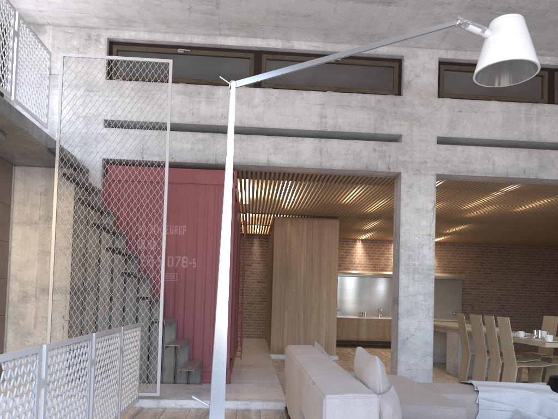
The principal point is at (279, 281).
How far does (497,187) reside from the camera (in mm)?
7817

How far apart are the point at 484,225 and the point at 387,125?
18.7 ft

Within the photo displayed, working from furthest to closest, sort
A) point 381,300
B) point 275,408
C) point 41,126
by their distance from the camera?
point 381,300 → point 41,126 → point 275,408

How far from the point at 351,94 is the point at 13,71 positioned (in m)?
4.38

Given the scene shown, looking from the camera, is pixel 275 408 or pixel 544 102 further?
pixel 544 102

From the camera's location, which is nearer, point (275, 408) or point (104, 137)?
point (275, 408)

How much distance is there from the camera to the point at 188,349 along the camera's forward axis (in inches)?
266

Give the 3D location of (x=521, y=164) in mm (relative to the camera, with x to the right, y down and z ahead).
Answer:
(3620, -1748, 7141)

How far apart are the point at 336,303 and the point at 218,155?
507 cm

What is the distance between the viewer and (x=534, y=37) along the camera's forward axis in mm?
6748

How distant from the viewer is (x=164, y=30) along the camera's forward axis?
6833 millimetres

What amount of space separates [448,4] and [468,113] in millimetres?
1615

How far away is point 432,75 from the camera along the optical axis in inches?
280

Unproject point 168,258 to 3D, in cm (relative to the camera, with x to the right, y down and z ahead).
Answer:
(-160, -33, 690)

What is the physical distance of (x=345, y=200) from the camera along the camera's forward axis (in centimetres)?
918

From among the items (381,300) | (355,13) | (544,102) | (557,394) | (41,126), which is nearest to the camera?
(557,394)

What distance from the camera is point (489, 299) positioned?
15167mm

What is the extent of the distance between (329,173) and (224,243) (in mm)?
4543

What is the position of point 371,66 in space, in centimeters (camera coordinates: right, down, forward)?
(138, -322, 716)

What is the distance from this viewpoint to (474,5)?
238 inches

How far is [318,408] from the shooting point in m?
2.98

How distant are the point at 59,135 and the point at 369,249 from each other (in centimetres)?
1074

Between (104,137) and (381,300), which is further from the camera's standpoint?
(381,300)
